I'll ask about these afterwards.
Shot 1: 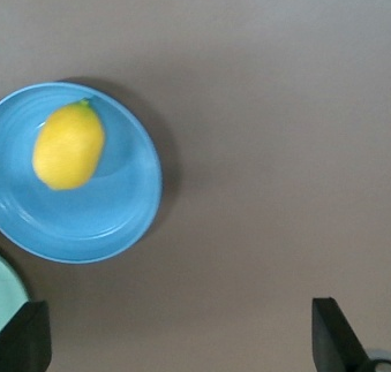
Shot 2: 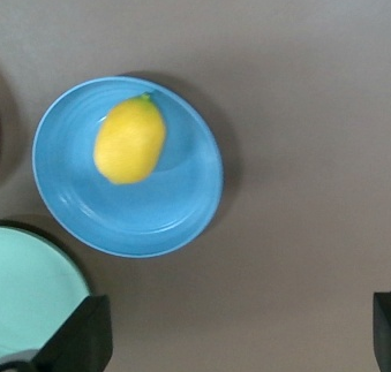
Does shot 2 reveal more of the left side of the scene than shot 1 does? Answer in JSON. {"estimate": "yes"}
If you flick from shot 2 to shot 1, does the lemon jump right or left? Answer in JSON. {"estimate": "left"}
